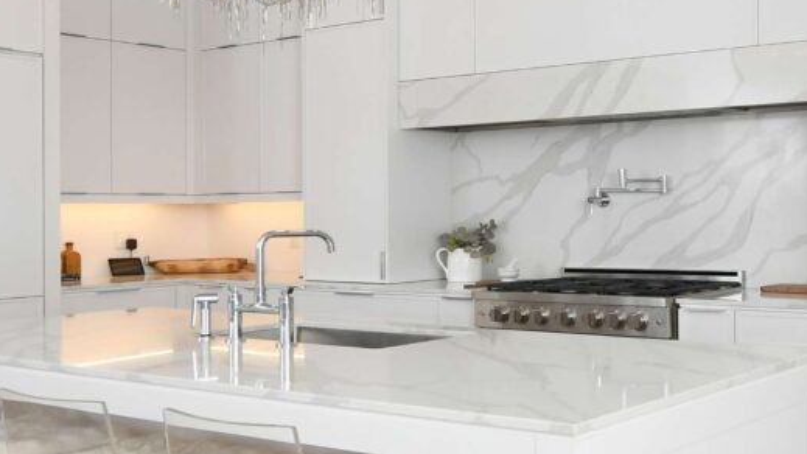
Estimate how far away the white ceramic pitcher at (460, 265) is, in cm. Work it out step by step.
Endpoints: (436, 263), (484, 263)
Actual size ≈ 23.0 cm
Size in pixels = 484 − 436 = 48 px
Focal length ≈ 1200 px
Depth = focal length × actual size ÷ size in pixels = 1200 × 23.0 ÷ 48 = 575.0 cm
